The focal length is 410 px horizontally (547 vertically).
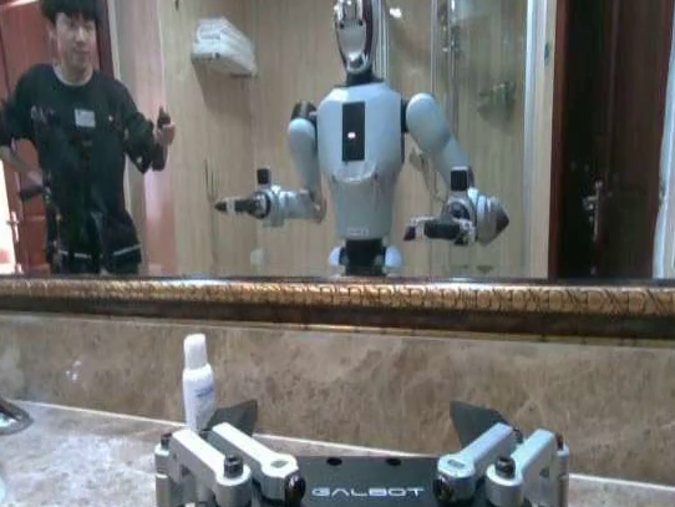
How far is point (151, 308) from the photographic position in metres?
0.62

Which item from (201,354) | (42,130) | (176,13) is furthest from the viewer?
(176,13)

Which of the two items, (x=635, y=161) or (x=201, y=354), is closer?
(x=201, y=354)

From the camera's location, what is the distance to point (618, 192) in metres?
1.17

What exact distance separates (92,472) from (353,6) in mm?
1110

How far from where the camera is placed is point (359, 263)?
134.9 cm

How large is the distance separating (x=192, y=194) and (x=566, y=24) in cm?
191.1

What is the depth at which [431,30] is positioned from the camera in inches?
97.38

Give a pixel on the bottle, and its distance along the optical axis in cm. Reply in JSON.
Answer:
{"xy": [199, 383], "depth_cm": 49.3}

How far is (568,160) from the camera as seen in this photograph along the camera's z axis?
4.614 ft

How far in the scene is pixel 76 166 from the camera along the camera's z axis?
5.078 feet

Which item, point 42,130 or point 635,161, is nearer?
point 635,161

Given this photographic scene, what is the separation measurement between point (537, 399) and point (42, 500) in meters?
0.61

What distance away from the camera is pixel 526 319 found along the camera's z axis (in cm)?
47.0

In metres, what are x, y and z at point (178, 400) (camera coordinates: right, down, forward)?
(-0.248, 0.172, 0.619)

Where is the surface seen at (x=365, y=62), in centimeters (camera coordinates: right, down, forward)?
(8.6, -44.1, 127.6)

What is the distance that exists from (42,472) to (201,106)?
219.2 cm

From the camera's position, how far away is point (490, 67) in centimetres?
240.4
